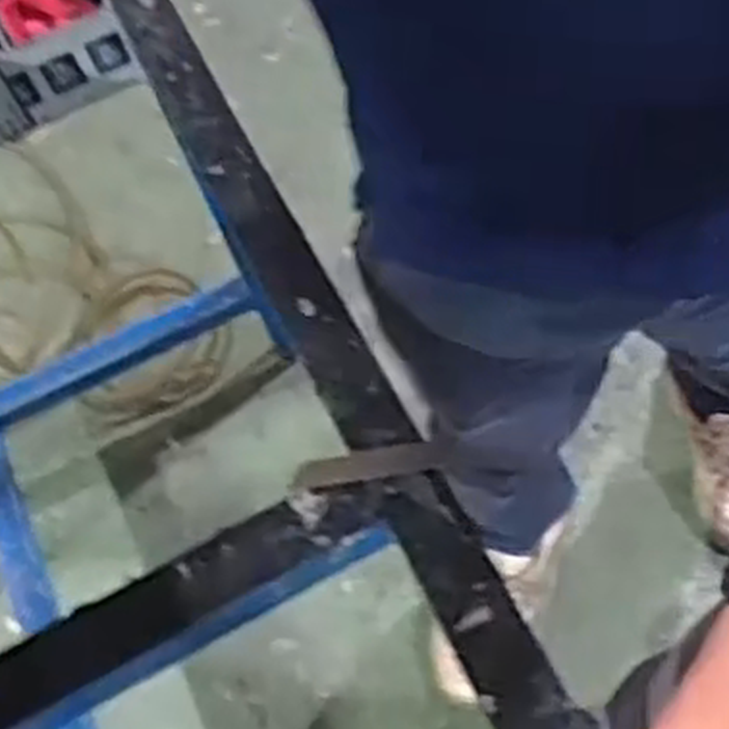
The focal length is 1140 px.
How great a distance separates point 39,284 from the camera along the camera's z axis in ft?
6.031

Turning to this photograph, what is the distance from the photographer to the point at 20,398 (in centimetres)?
152.0

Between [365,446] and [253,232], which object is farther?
[253,232]

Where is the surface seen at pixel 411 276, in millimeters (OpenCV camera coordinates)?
(32, -58, 759)

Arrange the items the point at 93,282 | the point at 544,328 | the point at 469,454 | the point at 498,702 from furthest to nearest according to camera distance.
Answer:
the point at 93,282 > the point at 469,454 > the point at 544,328 > the point at 498,702

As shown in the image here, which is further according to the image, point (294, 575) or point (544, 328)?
point (544, 328)

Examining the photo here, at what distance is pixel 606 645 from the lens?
1.458m

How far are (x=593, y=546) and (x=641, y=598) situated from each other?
0.090 meters

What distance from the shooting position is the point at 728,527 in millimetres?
1449

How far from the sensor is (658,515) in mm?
1525

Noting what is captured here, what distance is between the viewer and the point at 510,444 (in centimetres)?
96.3

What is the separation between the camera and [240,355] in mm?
1714

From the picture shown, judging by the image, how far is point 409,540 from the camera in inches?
26.59

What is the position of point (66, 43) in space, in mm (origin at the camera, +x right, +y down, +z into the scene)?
(-248, -270, 977)

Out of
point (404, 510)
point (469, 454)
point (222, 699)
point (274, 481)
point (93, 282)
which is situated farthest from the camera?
point (93, 282)

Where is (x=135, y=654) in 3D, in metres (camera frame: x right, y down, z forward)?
(-0.123, 0.158, 0.687)

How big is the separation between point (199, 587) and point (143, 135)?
131.7 cm

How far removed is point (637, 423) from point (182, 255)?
0.868m

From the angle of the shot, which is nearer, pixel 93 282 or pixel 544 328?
pixel 544 328

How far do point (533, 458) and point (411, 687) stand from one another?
1.815 ft

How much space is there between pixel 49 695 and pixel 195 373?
3.508 feet

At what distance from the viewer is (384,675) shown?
146.6cm

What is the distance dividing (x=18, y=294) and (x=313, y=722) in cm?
79.6
